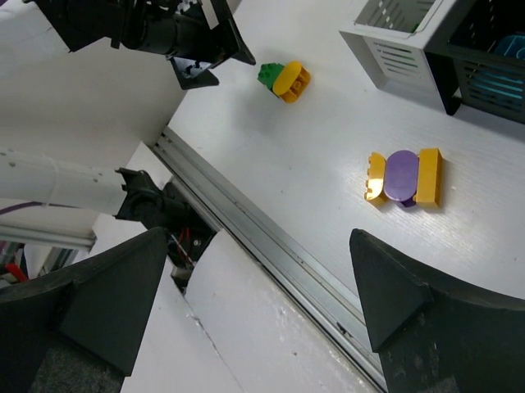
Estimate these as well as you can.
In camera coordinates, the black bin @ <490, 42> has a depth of 32.7 cm.
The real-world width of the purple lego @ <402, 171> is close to 3.5 cm.
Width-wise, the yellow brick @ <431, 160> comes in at 2.7 cm.
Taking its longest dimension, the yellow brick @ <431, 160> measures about 6.8 cm.
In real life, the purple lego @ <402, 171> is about 6.2 cm long.
